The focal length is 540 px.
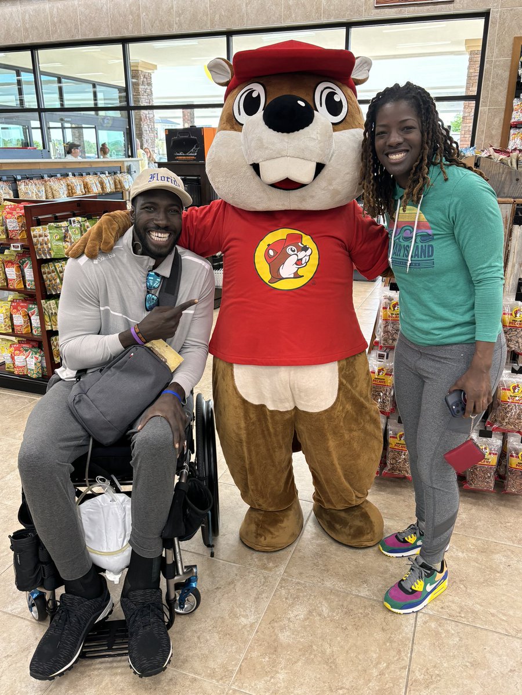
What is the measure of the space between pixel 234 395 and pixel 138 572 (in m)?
0.65

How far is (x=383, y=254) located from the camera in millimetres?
1891

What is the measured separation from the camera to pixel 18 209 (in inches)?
134

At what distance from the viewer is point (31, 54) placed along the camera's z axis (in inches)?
366

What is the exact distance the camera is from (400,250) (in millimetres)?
1597

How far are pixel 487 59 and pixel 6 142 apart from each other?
8381 mm

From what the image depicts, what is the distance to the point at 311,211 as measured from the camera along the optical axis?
1.81m

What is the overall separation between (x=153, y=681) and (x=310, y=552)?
76cm

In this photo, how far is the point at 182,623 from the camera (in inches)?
69.9

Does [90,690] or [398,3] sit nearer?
[90,690]

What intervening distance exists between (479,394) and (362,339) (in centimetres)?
54

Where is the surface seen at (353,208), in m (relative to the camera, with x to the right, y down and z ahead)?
(0.33, -0.49, 1.89)

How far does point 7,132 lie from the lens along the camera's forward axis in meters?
10.1

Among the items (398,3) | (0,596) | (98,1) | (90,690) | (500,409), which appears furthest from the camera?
(98,1)

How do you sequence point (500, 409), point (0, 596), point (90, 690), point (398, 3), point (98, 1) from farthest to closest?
point (98, 1) > point (398, 3) > point (500, 409) > point (0, 596) > point (90, 690)

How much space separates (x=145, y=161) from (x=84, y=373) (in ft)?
24.2

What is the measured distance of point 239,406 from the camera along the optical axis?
1.93 meters

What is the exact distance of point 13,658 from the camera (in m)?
1.64

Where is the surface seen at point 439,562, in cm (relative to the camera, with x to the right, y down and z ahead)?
(61, 73, 183)

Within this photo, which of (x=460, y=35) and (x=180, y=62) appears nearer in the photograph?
(x=460, y=35)

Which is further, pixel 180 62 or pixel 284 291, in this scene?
pixel 180 62

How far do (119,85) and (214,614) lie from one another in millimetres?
9064

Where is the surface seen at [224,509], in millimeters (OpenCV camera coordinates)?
(-165, 739, 2430)
